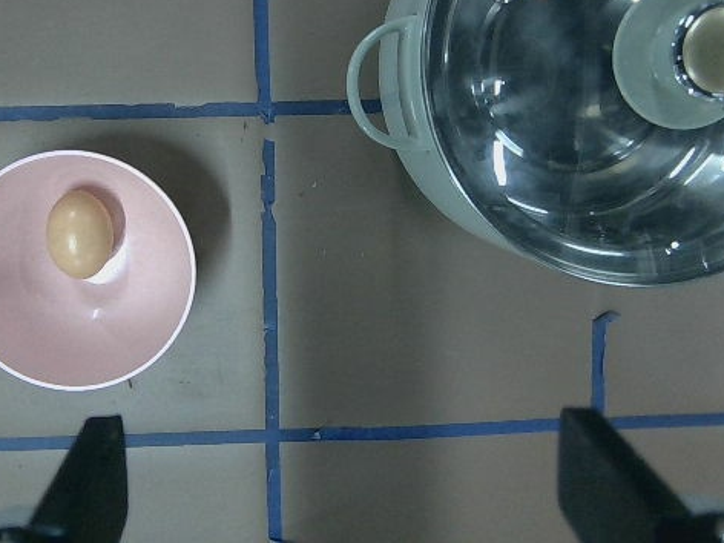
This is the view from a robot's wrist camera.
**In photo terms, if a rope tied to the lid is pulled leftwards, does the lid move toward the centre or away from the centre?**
toward the centre

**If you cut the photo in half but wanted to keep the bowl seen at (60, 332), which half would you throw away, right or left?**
right

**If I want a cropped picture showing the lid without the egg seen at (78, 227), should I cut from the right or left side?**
left

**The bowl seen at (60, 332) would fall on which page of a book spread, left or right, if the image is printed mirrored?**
right

